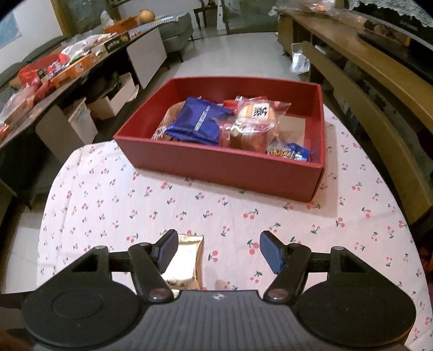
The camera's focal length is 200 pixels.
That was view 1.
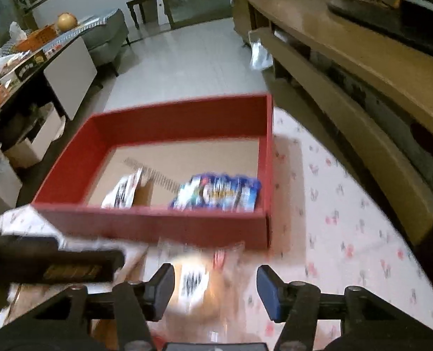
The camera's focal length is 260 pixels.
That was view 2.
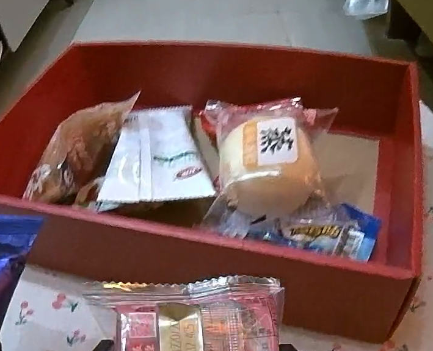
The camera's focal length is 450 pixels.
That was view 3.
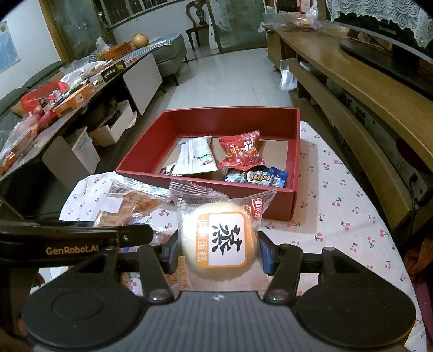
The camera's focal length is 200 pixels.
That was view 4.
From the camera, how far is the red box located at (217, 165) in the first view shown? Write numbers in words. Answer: two hundred thirty-five millimetres
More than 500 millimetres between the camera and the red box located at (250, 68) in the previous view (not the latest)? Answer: nope
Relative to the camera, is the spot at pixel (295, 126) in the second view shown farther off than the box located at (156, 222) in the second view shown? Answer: yep
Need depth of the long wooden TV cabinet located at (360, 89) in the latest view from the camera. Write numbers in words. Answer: two hundred forty-five millimetres
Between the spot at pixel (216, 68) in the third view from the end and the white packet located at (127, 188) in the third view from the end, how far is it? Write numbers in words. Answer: one thousand one hundred seventeen millimetres
